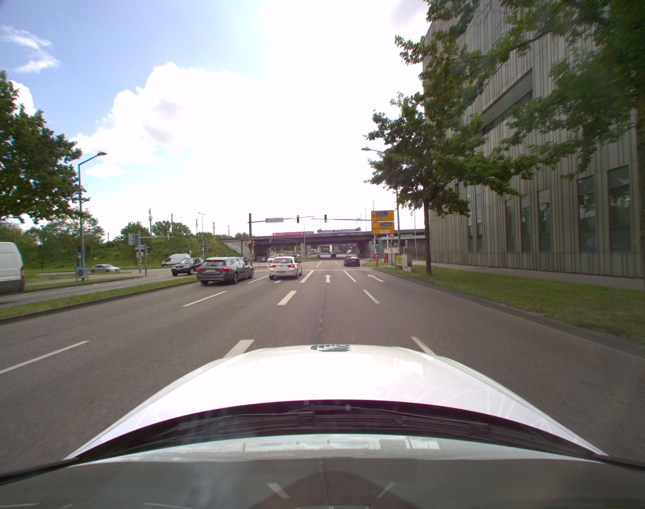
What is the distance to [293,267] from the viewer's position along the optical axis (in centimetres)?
1471

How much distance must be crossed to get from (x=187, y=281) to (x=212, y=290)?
360cm

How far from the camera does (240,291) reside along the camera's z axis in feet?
33.5

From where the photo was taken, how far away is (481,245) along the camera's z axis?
66.0 ft

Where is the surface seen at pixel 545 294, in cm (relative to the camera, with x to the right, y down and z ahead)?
(683, 127, 754)

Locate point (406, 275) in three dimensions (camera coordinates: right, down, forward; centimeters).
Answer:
(478, 133, 1457)

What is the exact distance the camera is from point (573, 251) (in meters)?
12.5

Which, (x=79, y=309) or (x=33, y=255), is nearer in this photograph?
(x=79, y=309)

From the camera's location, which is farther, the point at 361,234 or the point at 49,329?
the point at 361,234

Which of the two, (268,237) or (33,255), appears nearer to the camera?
(33,255)

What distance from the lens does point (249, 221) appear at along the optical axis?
26.8 m

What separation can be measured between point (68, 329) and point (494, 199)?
2314 centimetres

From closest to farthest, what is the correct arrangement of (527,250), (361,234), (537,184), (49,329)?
(49,329), (537,184), (527,250), (361,234)

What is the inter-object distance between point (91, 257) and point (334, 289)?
89.6 meters

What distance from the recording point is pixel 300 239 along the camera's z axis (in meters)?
70.3

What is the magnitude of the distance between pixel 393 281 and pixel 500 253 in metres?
10.4

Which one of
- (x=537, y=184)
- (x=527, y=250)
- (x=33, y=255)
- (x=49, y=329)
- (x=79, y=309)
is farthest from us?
(x=527, y=250)

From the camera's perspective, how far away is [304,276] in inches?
651

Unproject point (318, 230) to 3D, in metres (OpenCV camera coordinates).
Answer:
(-2.37, -6.28, 67.23)

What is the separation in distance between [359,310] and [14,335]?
732 centimetres

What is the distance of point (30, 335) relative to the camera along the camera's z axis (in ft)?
15.6

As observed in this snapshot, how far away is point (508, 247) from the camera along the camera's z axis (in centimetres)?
1707

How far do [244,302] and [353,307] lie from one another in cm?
353
